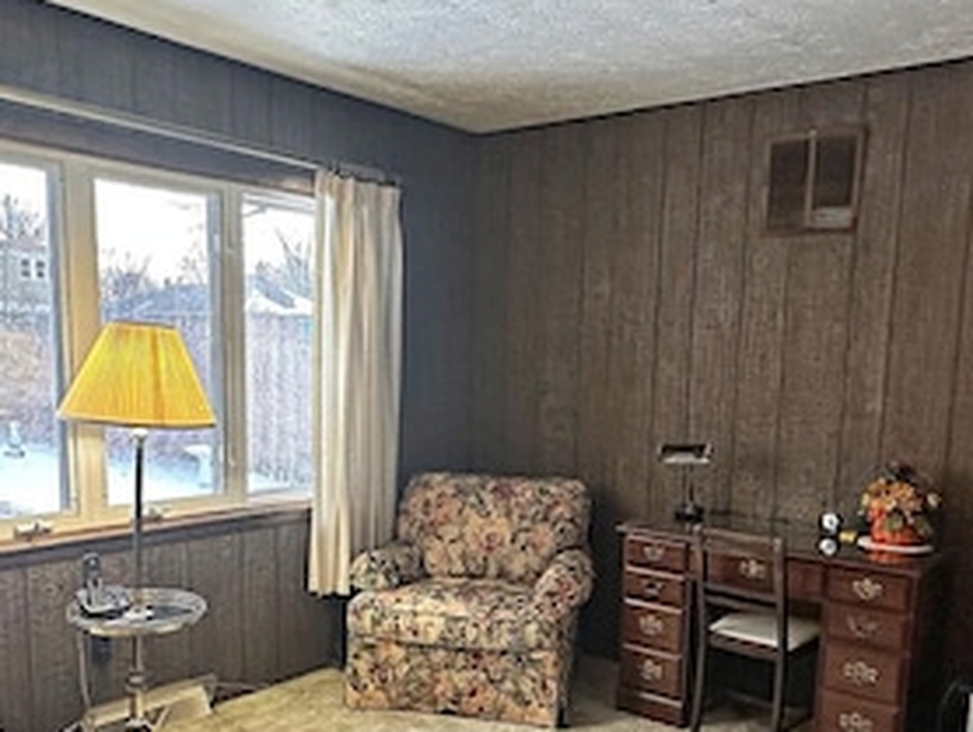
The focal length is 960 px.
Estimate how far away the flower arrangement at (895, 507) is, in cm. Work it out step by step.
Edge pixels: (901, 461), (901, 553)
True size ≈ 32.7 cm
Apparent size = 553 - 461 = 92 px
Distance from the camera = focal length × true size / apparent size = 960 × 32.7 / 92 = 341.2 cm
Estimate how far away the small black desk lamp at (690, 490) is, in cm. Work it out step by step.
Edge pixels: (689, 443), (689, 528)
True size ≈ 34.4 cm
Apparent size = 528 - 443 = 85 px
Distance from the camera = focal length × true size / apparent size = 960 × 34.4 / 85 = 388.5 cm
